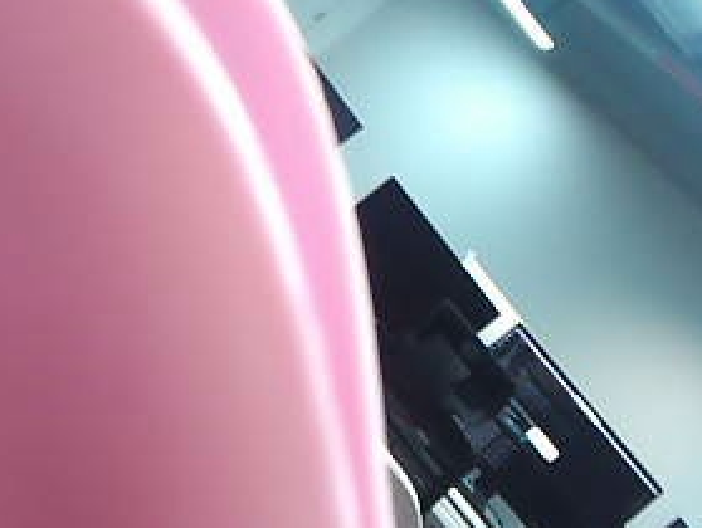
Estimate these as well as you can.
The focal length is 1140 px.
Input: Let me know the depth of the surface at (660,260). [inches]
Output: roughly 207.0 in
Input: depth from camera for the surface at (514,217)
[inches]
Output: roughly 213.5 in
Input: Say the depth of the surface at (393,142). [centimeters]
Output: roughly 561.1 cm
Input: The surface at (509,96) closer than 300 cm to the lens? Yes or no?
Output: no
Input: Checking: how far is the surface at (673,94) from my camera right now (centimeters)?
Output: roughly 545.0 cm
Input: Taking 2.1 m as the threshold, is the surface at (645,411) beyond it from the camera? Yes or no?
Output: yes
